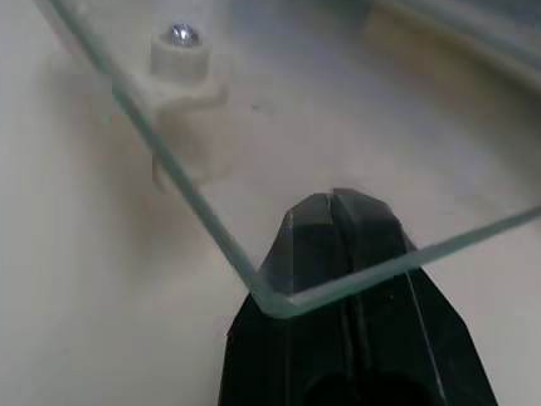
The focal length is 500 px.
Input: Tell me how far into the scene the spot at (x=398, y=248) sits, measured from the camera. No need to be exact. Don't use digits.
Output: three inches
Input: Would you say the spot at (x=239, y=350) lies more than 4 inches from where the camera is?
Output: no
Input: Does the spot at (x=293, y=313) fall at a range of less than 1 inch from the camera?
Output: no
